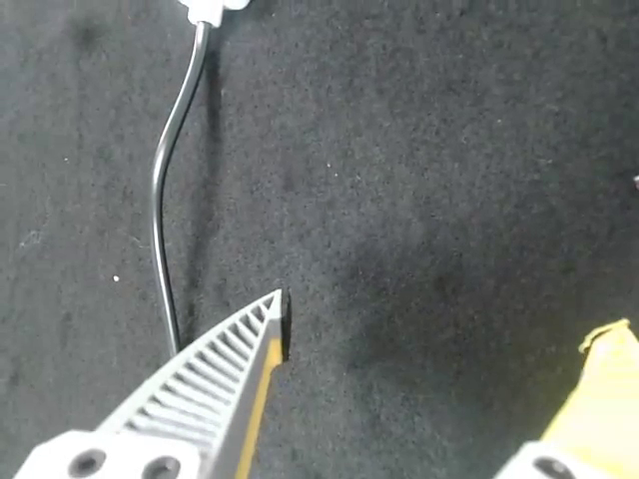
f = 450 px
Please tell me the depth of the surface at (496, 177) as seen from the camera. (Unit: cm) Round it. Format: JSON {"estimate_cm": 13}
At what distance from the camera does the surface at (97, 346) appear? (Unit: cm) Round it. Format: JSON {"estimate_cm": 18}
Looking at this photo, what's the depth of the surface at (316, 288)? (Unit: cm) Round it. Format: JSON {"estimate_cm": 15}
